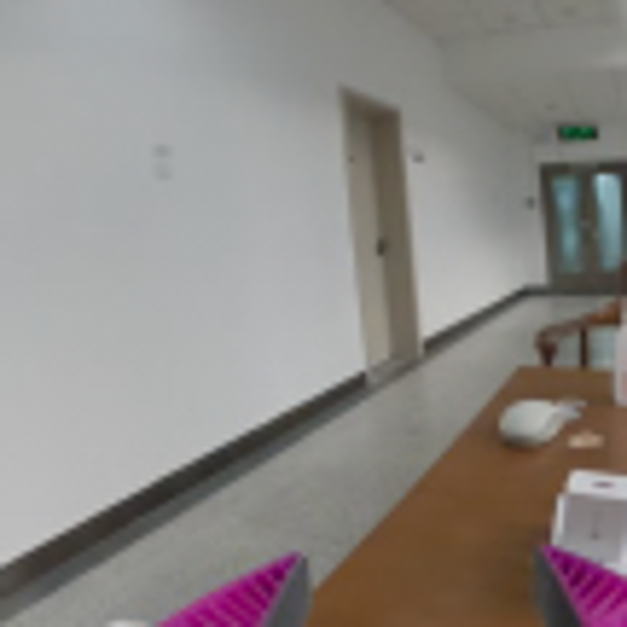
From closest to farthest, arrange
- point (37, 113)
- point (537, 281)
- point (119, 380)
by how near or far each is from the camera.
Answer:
point (37, 113), point (119, 380), point (537, 281)

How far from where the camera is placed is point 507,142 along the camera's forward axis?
267.25 inches

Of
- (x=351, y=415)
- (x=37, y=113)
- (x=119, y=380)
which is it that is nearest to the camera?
(x=37, y=113)

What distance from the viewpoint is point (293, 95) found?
295.4cm

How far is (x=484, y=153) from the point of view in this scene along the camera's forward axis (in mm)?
5858

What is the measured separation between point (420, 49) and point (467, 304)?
270.5 centimetres

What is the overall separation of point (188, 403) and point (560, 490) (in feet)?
6.652

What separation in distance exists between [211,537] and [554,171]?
6945mm

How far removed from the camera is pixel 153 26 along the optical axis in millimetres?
2074

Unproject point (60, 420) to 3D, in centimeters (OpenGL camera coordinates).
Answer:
(-98.5, -37.7, -173.8)

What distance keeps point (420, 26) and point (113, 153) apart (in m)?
3.854

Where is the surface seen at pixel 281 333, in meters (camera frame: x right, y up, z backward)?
(-0.180, -0.109, -2.820)

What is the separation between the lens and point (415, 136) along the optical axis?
430.0 centimetres

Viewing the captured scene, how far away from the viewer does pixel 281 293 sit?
9.323ft

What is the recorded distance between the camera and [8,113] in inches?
60.67

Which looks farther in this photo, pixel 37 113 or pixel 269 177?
pixel 269 177

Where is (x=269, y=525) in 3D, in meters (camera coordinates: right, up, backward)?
(-0.187, -0.789, -1.805)

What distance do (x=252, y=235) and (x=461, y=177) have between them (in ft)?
10.804

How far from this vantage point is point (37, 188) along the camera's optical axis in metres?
1.685

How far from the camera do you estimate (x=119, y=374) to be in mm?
1979

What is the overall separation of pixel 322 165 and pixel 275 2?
1.158 m

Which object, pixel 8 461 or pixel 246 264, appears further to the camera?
pixel 246 264

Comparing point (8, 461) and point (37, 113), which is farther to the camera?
point (37, 113)
